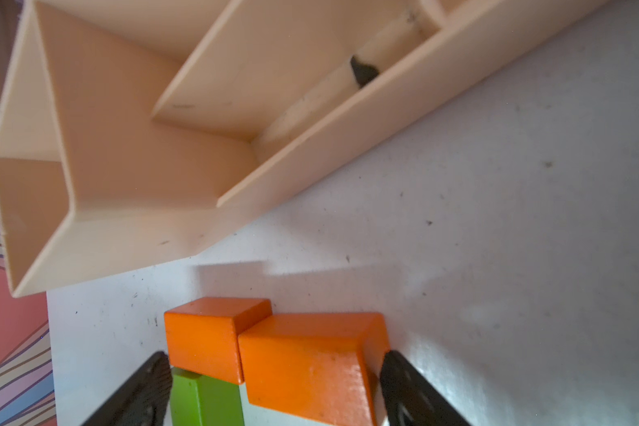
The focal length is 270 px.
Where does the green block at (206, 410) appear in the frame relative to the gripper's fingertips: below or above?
The green block at (206, 410) appears below the gripper's fingertips in the frame.

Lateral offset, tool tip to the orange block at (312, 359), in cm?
1.1 cm right.

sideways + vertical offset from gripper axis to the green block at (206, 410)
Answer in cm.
It's 4.2 cm left and 7.2 cm down in the gripper's frame.

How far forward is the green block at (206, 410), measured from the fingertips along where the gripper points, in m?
0.027 m.

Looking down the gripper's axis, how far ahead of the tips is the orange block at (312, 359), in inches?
I'd say 0.3 in.

